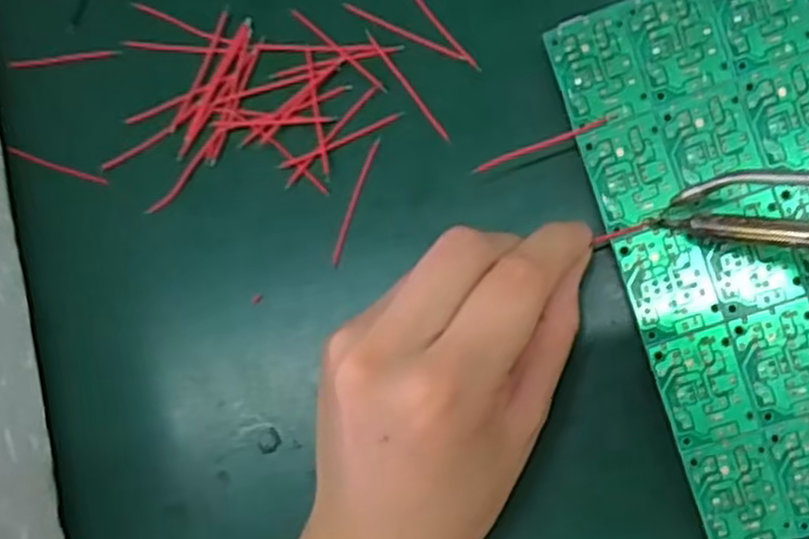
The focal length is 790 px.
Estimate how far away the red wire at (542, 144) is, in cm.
25.2
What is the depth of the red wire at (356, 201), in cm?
27.6
